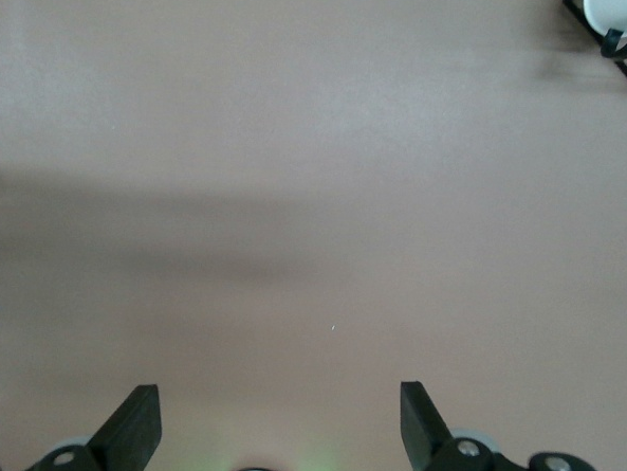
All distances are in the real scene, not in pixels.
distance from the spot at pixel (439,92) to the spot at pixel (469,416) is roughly 53.1 cm
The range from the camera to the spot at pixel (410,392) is 13.8 cm.
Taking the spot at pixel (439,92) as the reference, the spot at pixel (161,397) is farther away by 12.2 cm.
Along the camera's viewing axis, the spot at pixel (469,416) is 69.4 cm out.
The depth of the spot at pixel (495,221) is 61.7 cm.
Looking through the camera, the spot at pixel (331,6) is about 55.5 cm away.
